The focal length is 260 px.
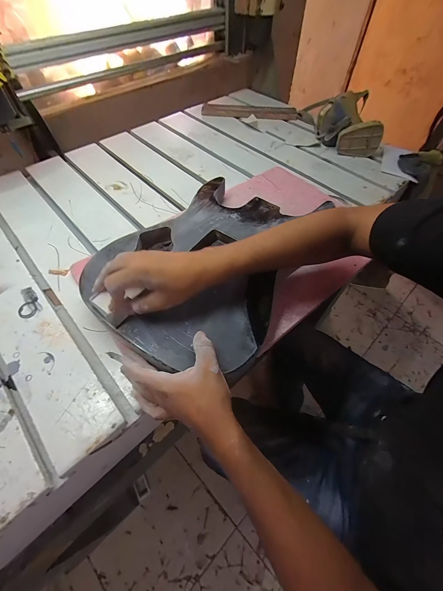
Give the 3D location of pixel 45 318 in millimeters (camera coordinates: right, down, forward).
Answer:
(-286, 37, 417)

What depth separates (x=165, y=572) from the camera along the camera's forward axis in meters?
0.82

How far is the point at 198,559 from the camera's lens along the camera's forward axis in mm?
836

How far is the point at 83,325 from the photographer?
411 millimetres

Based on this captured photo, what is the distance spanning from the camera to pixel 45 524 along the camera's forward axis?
0.37 metres

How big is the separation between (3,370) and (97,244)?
26.3 centimetres

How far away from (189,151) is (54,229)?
1.361 ft

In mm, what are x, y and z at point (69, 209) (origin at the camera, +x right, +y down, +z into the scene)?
(-335, -190, 568)

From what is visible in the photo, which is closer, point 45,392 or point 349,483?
point 45,392

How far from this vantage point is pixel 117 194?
602 mm

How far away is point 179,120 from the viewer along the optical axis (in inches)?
31.81

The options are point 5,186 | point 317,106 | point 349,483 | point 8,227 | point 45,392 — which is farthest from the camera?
point 317,106

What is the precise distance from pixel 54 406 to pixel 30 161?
765 mm

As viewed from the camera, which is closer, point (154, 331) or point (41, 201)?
point (154, 331)

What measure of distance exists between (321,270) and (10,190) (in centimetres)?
72.2

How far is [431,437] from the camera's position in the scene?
0.45m

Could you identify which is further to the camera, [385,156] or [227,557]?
[227,557]

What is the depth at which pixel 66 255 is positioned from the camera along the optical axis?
0.49 m

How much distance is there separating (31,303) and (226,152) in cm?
59.5

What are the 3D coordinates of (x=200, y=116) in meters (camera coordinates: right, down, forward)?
(-0.067, -0.573, 0.825)

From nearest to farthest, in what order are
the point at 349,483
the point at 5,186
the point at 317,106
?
the point at 349,483 < the point at 5,186 < the point at 317,106

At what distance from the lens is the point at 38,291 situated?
44.7cm

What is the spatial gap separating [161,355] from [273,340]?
0.548ft
